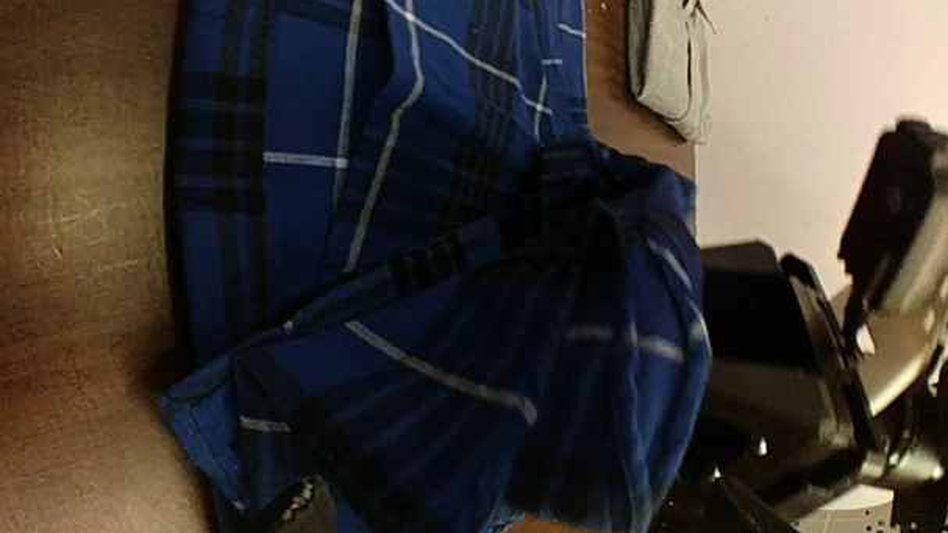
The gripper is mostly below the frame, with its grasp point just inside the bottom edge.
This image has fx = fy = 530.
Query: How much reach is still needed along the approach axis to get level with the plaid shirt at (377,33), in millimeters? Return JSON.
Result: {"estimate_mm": 120}
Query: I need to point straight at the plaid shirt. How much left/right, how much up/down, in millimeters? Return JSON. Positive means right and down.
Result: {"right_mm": -50, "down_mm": -81}
